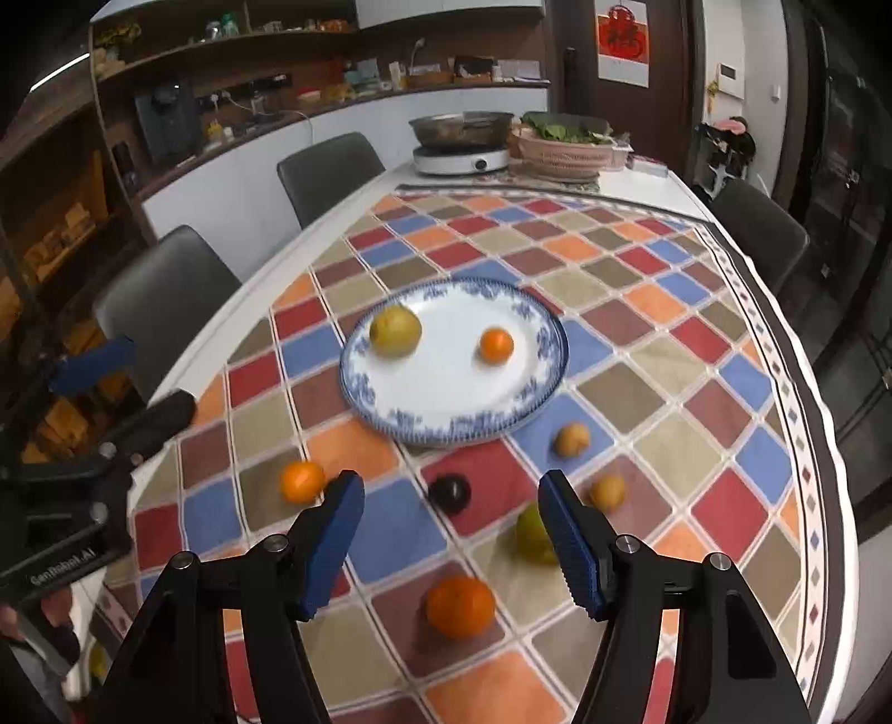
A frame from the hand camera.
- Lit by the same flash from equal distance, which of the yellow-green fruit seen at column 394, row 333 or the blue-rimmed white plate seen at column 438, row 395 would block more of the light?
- the blue-rimmed white plate
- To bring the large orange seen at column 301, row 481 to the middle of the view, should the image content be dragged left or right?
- right
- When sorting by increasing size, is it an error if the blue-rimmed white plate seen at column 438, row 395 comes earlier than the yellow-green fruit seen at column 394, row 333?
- yes
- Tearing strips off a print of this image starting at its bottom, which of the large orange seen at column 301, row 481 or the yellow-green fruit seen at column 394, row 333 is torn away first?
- the large orange
